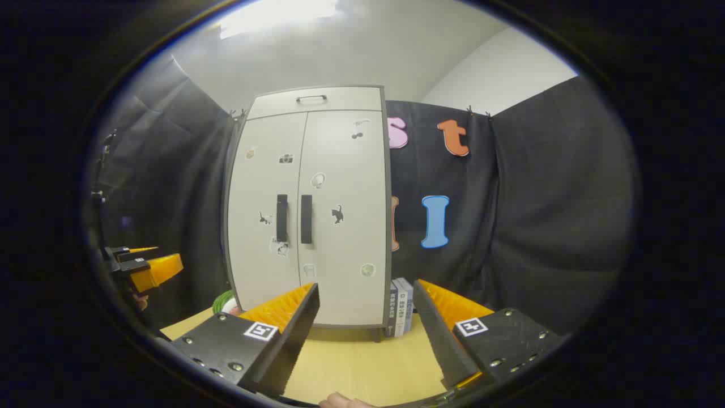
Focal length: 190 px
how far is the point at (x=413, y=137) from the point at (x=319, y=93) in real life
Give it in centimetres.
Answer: 62.4
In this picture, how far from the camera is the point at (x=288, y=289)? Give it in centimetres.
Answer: 49.2
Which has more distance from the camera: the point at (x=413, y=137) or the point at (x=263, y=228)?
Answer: point at (x=413, y=137)
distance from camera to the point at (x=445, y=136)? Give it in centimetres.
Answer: 94.3
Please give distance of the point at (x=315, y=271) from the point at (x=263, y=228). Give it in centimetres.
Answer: 22.0
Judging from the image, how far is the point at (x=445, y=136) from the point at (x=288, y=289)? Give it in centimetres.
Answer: 116.5
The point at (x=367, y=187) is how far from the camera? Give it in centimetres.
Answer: 50.4
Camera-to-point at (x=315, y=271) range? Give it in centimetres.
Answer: 49.0
